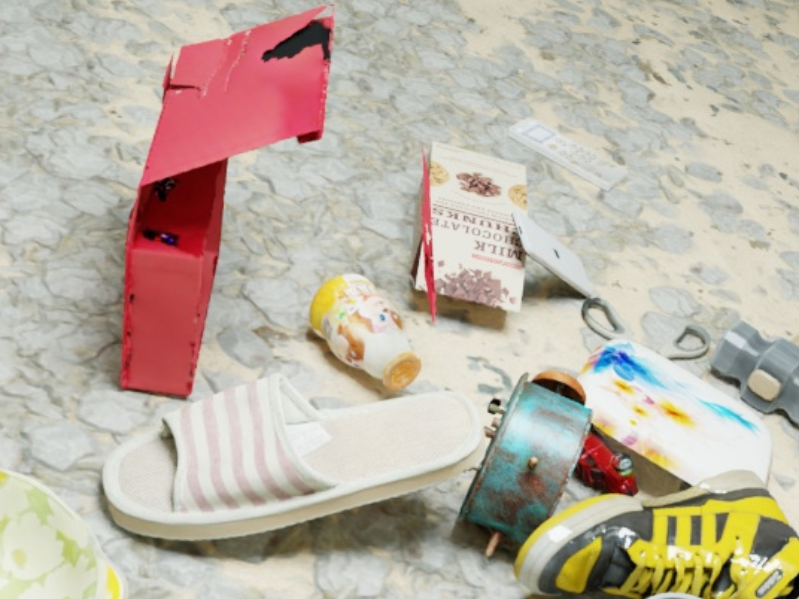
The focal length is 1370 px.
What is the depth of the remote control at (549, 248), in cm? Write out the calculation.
Edges: (515, 224), (597, 293)
Actual size across the view ≈ 10.0 cm
Apparent size = √((597 − 515)² + (293 − 224)²) = 107 px
Depth = focal length × actual size ÷ apparent size = 1370 × 10.0 ÷ 107 = 128.0 cm
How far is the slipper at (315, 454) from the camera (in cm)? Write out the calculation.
Edges: (105, 505), (474, 406)
Actual size across the view ≈ 26.4 cm
Apparent size = √((474 − 105)² + (505 − 406)²) = 382 px
Depth = focal length × actual size ÷ apparent size = 1370 × 26.4 ÷ 382 = 94.7 cm
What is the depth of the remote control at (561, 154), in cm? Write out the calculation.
Edges: (515, 123), (621, 182)
Actual size across the view ≈ 13.7 cm
Apparent size = √((621 − 515)² + (182 − 123)²) = 121 px
Depth = focal length × actual size ÷ apparent size = 1370 × 13.7 ÷ 121 = 155.1 cm
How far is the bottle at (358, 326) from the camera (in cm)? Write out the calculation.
Edges: (323, 283), (410, 384)
Actual size across the view ≈ 10.9 cm
Apparent size = √((410 − 323)² + (384 − 283)²) = 133 px
Depth = focal length × actual size ÷ apparent size = 1370 × 10.9 ÷ 133 = 112.3 cm
